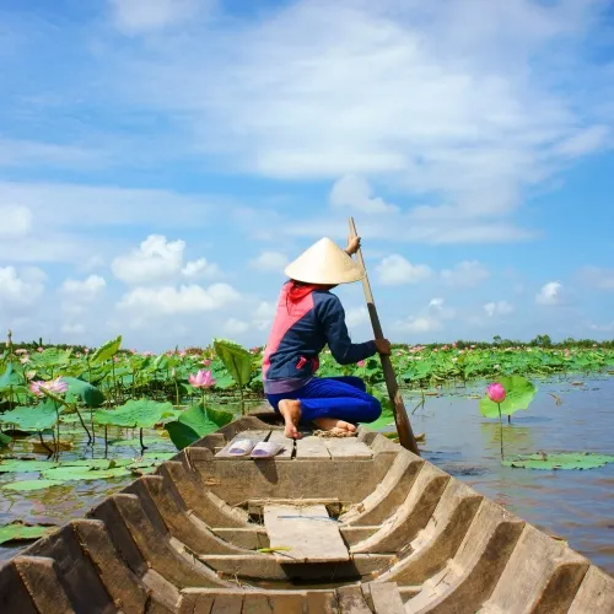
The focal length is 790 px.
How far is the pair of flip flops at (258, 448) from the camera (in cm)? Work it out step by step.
Edges: (229, 446), (282, 451)
True span ≈ 24.5 cm
Apparent span = √((282 - 229)² + (451 - 446)²) = 53 px
Depth = focal length × true span / apparent span = 790 × 24.5 / 53 = 365.2 cm
